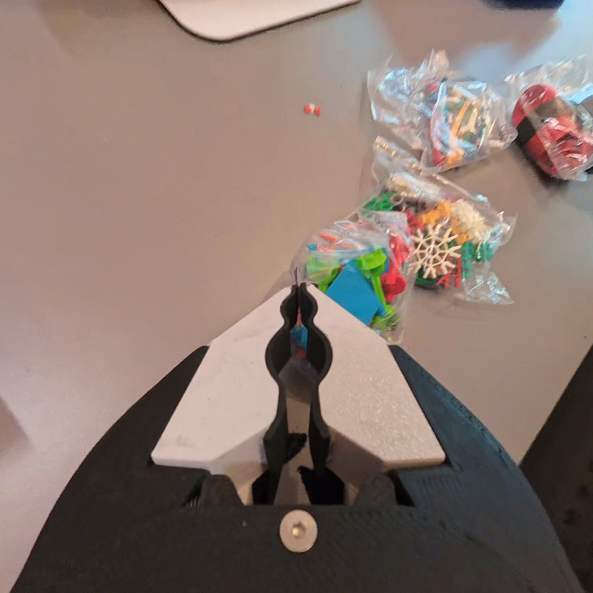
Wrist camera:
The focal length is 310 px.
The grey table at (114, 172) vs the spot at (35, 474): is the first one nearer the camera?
no
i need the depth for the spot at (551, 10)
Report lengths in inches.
approximately 18.8 in
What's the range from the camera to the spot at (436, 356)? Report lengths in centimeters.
approximately 21.9 cm
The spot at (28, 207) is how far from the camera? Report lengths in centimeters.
approximately 18.4 cm
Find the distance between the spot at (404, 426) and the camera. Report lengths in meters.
approximately 0.068 m
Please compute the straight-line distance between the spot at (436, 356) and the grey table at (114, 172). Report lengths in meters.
approximately 0.253 m
